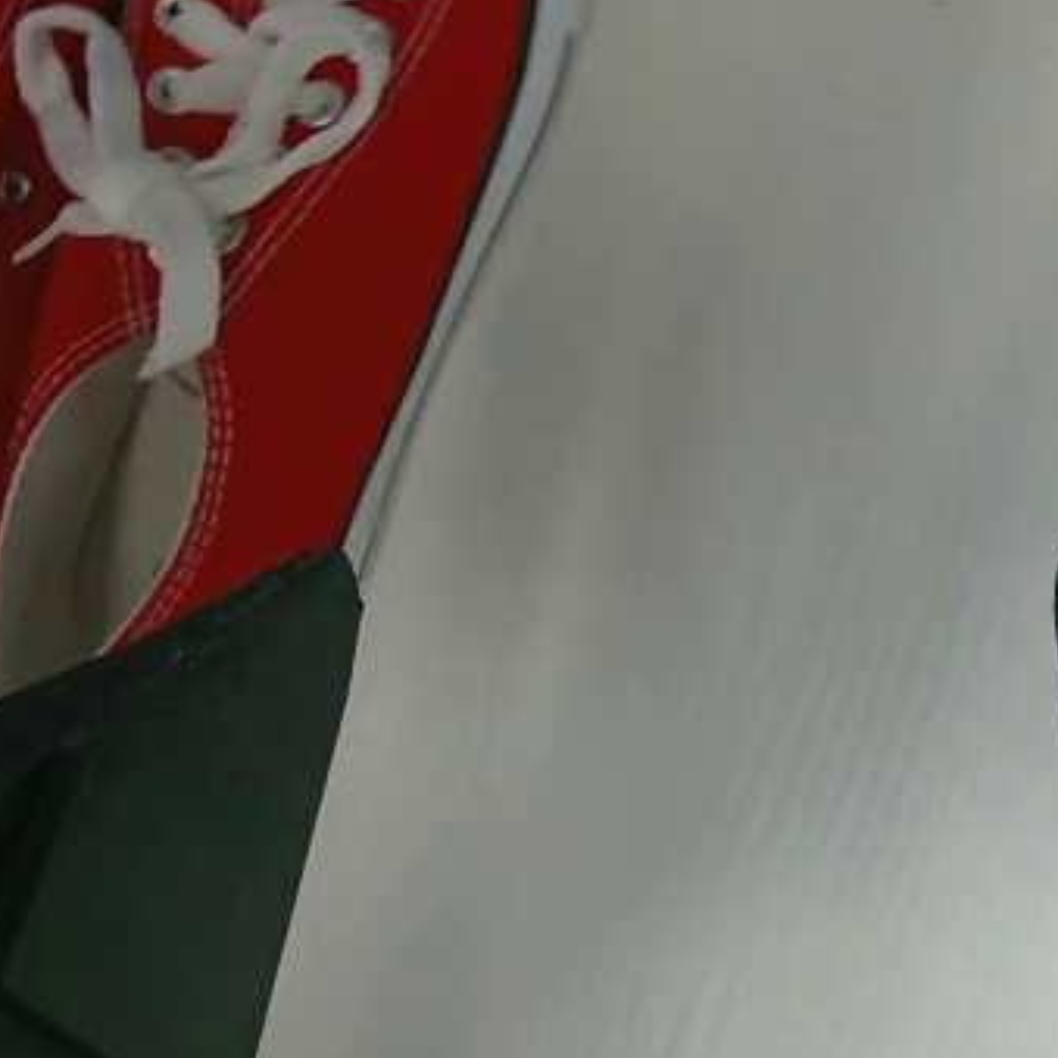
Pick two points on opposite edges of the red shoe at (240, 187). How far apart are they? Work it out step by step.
Real size ≈ 9.7 cm
Endpoints: (61, 172), (505, 211)
Apparent size = √((505 - 61)² + (211 - 172)²) = 446 px
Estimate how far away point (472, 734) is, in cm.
28.4
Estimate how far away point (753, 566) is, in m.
0.281
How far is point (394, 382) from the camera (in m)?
0.255
